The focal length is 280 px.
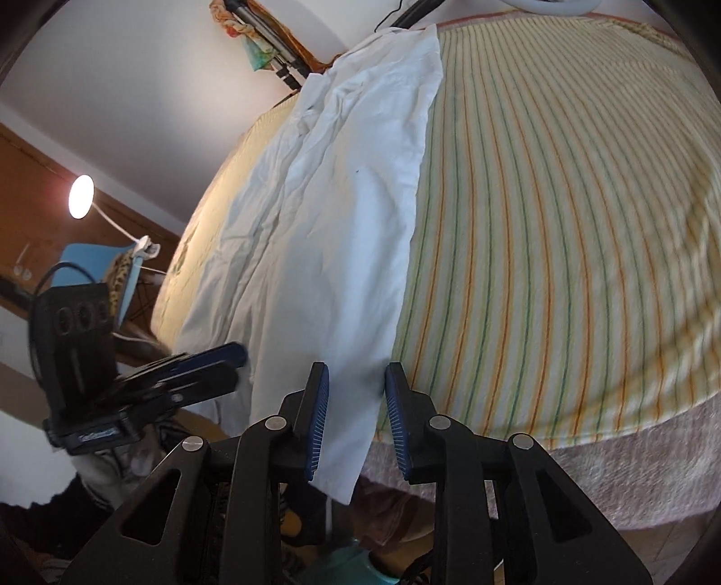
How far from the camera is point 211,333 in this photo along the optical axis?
24.6 cm

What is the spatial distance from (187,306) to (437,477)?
0.393m

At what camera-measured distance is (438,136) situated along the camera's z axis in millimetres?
168

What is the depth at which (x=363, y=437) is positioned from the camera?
0.394ft

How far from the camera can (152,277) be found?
80.8 cm

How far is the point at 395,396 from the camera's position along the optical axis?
9.8cm

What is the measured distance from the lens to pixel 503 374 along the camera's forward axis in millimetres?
106

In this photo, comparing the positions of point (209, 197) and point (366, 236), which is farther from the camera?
point (209, 197)

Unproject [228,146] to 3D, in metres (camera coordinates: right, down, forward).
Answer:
(-0.452, -0.543, 0.802)

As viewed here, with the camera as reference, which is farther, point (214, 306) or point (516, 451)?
point (214, 306)

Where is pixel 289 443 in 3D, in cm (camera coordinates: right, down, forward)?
(-2.0, 4.4, 7.5)

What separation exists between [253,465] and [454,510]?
5.2cm

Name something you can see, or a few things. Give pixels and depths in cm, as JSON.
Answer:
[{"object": "striped bedspread", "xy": [563, 224], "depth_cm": 10.5}]

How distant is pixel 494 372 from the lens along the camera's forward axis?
0.354 ft

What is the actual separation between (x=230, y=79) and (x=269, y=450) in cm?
83.4

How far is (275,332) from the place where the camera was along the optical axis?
151 mm

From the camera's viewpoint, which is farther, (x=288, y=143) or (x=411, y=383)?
(x=288, y=143)
